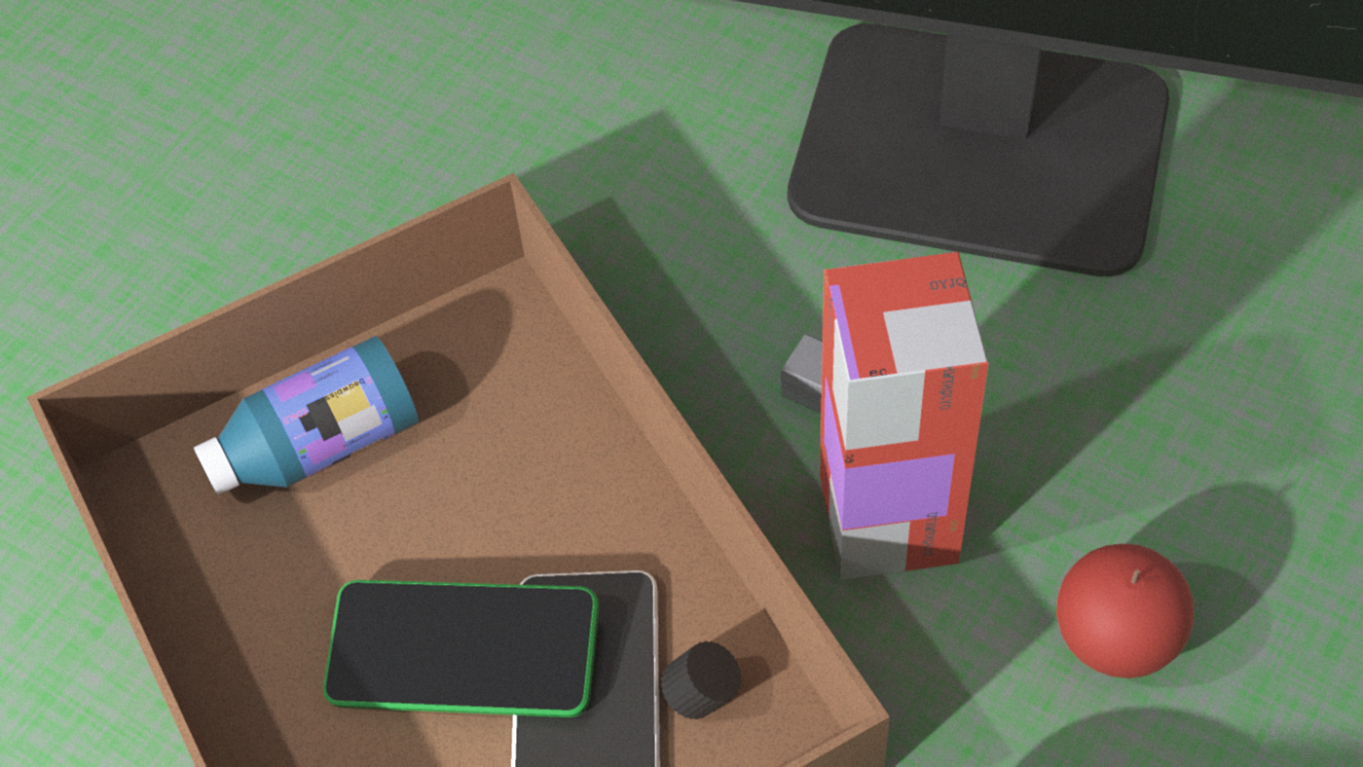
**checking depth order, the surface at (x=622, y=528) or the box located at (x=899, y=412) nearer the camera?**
box located at (x=899, y=412)

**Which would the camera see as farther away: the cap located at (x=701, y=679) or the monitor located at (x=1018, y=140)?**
monitor

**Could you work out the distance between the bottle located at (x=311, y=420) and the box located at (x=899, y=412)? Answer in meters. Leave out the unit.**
0.341

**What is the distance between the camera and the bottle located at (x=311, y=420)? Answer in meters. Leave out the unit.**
1.065

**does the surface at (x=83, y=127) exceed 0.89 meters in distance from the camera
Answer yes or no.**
Yes

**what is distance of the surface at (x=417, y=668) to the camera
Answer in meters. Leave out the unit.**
1.017

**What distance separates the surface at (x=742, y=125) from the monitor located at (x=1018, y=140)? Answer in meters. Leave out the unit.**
0.175

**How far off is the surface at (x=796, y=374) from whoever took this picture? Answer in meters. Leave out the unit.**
1.096

